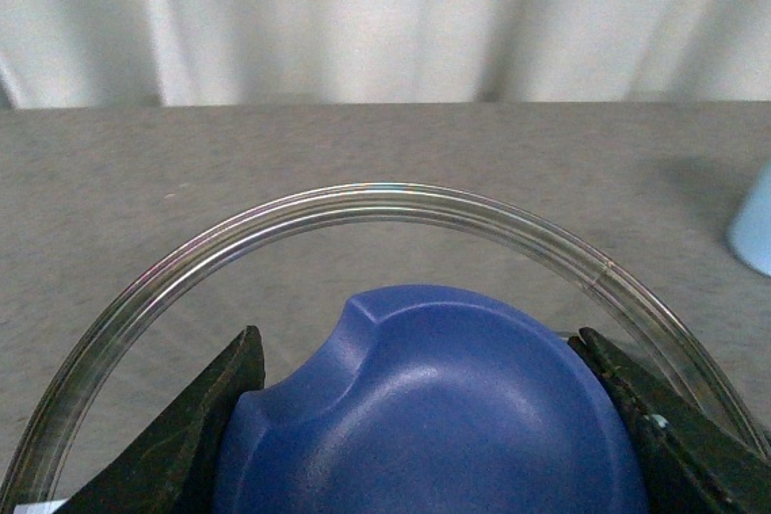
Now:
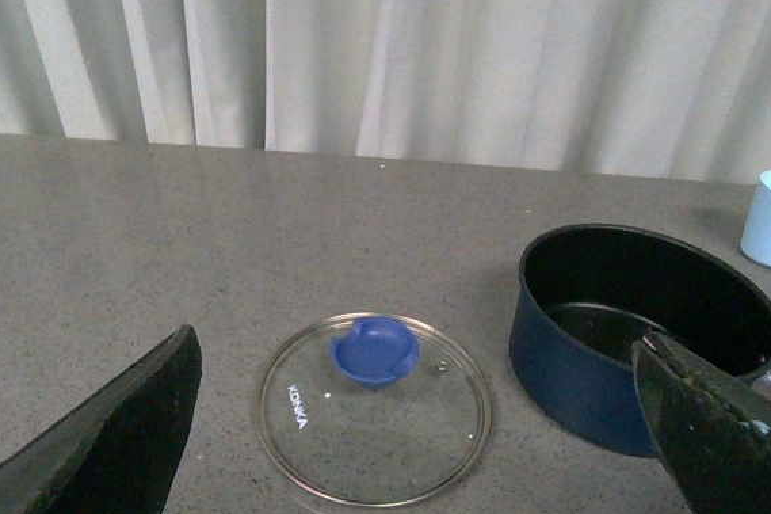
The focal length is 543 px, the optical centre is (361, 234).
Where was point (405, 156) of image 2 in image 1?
[238, 99]
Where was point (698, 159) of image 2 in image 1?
[667, 68]
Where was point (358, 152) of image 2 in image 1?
[165, 101]
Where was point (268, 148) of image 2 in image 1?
[18, 106]
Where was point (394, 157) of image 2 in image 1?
[225, 103]
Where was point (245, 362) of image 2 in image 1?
out of view
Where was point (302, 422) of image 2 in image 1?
out of view
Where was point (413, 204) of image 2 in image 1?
[244, 204]
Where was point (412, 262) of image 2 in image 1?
hidden
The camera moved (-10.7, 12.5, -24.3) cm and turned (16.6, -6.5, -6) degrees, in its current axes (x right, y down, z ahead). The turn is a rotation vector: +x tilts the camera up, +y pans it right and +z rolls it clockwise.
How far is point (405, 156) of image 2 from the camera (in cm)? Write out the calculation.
In image 1: (238, 99)
Lens distortion: small
Corrected for the turn = (238, 99) rotated by (-16.6, 6.5, 6) degrees = (310, 252)
Parallax in y = 252 - 156 = 96 px
Pixels from centre = 252 - 234 = 18 px
Depth = (focal length · move down - pixels from centre · move ahead) / parallax = (543 · 12.5 - 18 · (-24.3)) / 96 = (6787.5 - (-437.4)) / 96 = 7224.9 / 96 = 75.3 cm
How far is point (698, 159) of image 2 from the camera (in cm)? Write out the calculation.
In image 1: (667, 68)
Lens distortion: small
Corrected for the turn = (667, 68) rotated by (-16.6, 6.5, 6) degrees = (749, 261)
Parallax in y = 261 - 159 = 102 px
Pixels from centre = 261 - 234 = 27 px
Depth = (focal length · move down - pixels from centre · move ahead) / parallax = (543 · 12.5 - 27 · (-24.3)) / 102 = (6787.5 - (-656.1)) / 102 = 7443.6 / 102 = 73.0 cm
